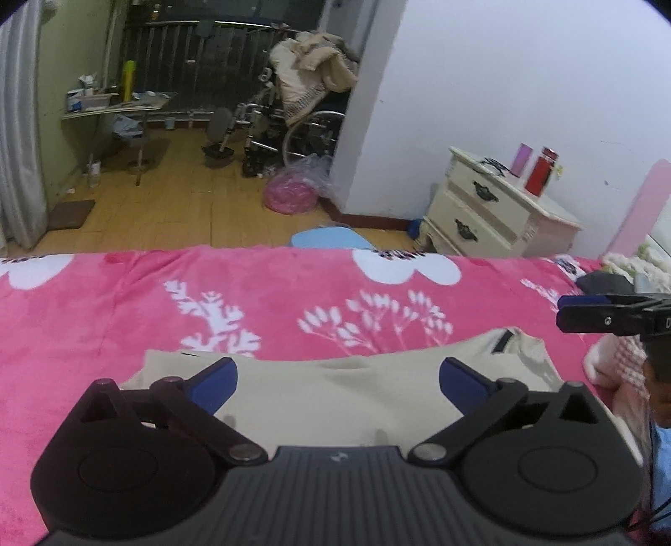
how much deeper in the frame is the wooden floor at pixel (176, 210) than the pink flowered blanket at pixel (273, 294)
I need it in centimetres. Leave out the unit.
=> 99
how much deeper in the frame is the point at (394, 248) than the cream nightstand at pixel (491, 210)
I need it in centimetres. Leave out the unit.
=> 43
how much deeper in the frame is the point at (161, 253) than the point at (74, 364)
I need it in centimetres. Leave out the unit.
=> 15
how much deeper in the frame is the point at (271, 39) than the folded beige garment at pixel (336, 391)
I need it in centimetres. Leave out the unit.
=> 184
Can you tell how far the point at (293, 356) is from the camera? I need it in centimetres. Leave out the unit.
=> 30
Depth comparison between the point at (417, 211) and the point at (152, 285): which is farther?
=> point at (417, 211)
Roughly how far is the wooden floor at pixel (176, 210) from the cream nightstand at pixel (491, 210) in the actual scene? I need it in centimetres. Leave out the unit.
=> 141
